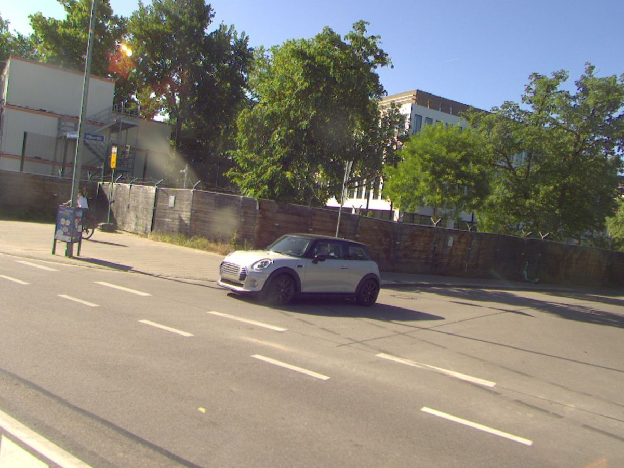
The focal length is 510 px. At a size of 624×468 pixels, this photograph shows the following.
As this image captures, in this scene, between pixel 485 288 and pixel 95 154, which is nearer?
pixel 485 288

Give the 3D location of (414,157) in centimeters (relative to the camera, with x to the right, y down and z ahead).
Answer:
(515, -376, 2635)

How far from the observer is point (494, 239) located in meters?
27.1

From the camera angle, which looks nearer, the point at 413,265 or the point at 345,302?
the point at 345,302

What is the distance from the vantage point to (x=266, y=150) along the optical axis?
2008 cm

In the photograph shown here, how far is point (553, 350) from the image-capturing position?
30.7ft

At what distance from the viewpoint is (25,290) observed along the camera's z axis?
8.04m

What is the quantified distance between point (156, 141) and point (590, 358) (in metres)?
43.5

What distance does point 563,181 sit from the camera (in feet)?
101

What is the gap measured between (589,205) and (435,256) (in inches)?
523

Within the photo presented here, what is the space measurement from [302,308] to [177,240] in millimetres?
11775

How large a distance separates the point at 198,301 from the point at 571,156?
29.4 m

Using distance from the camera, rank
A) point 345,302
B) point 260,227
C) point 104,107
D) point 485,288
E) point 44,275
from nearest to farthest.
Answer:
point 44,275 → point 345,302 → point 260,227 → point 485,288 → point 104,107

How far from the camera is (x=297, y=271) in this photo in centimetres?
1022

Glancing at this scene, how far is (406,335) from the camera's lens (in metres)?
8.58

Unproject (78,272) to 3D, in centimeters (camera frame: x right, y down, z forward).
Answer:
(-517, 82, 1110)

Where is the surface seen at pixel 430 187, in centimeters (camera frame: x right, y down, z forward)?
(582, -220, 2561)

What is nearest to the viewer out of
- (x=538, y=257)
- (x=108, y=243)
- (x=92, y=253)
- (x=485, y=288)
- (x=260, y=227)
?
(x=92, y=253)

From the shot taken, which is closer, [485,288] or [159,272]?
[159,272]

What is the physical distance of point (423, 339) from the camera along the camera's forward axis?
8408 mm

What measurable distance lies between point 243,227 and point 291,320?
1079 cm

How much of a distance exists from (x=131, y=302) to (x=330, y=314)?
368 cm

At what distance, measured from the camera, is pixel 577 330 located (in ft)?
41.7
